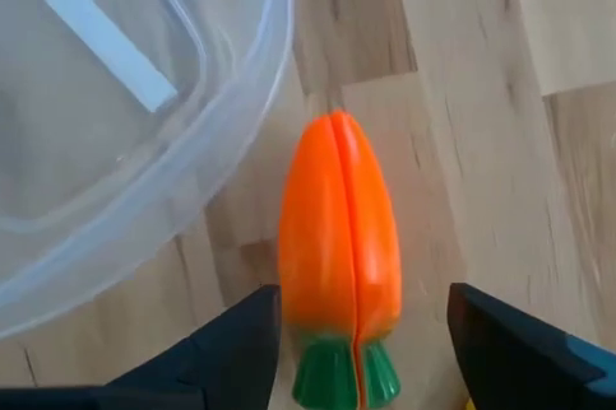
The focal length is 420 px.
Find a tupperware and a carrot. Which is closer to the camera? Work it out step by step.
Tupperware: at (66, 166), depth: about 14.6 cm
Carrot: at (342, 255), depth: about 11.3 cm
Depths: 11.3 < 14.6
Closer to the camera: carrot
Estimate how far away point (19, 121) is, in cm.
14.6
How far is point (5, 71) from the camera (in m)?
0.147
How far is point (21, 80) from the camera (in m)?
0.147
